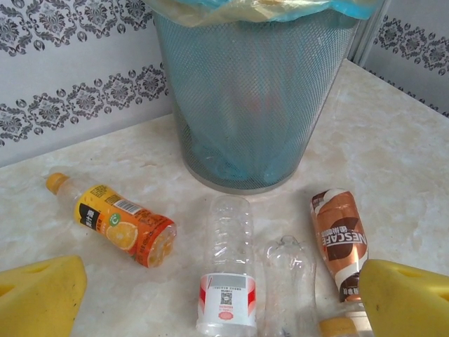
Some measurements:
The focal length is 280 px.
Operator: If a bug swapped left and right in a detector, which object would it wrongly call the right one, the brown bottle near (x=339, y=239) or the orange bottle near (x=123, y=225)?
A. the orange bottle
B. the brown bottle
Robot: A.
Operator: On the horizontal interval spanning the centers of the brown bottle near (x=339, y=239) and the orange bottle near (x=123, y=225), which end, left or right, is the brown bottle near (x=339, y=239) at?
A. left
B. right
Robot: B.
